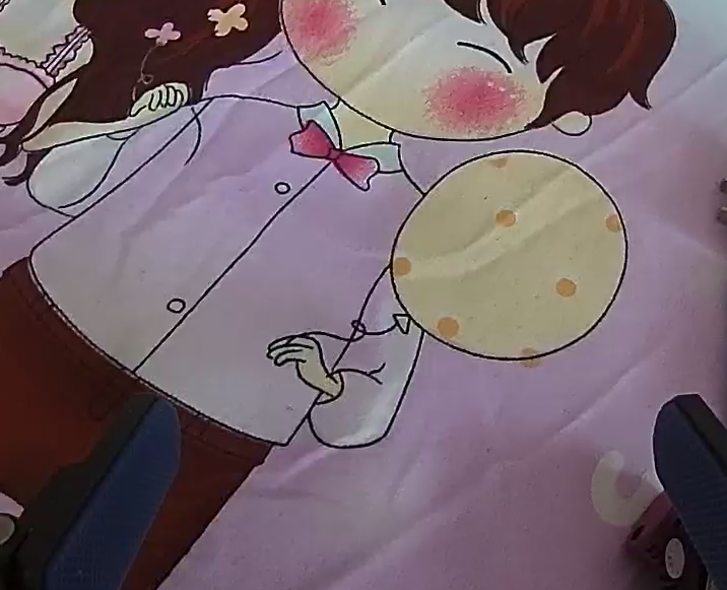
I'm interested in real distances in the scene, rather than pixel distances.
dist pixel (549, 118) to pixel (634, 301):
6.1 cm
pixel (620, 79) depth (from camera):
18.4 cm
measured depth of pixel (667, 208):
16.9 cm
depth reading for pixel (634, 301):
16.0 cm
